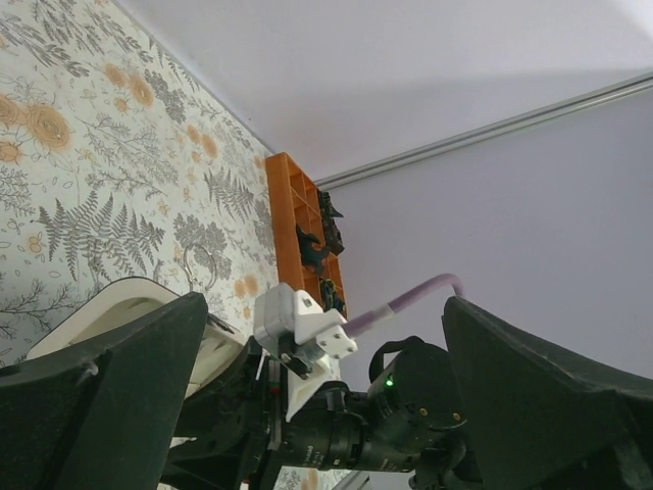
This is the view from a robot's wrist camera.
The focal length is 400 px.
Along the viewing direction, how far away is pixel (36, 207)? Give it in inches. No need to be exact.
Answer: Estimated at 13 inches.
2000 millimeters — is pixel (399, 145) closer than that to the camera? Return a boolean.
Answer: true
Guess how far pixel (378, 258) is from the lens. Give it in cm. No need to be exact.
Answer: Somewhere near 106 centimeters.
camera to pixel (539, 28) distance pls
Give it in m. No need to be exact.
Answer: I'd say 0.73 meters.
